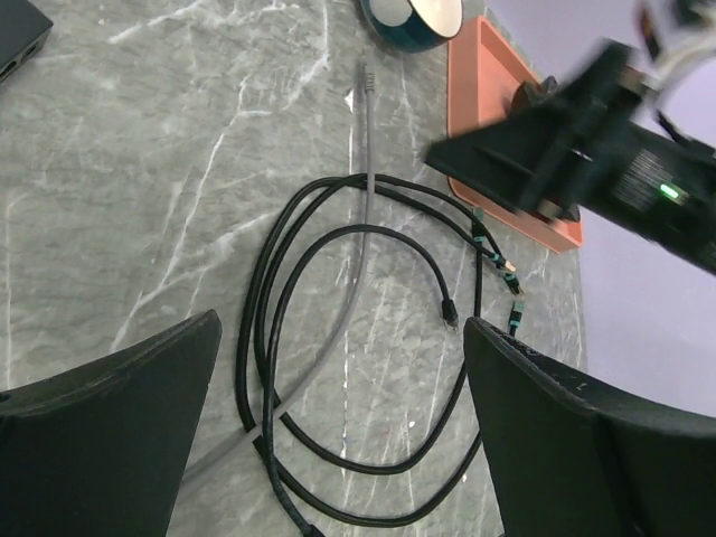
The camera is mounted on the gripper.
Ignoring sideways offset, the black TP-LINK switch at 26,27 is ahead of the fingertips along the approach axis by thirteen centimetres.
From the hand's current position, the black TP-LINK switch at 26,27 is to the left.
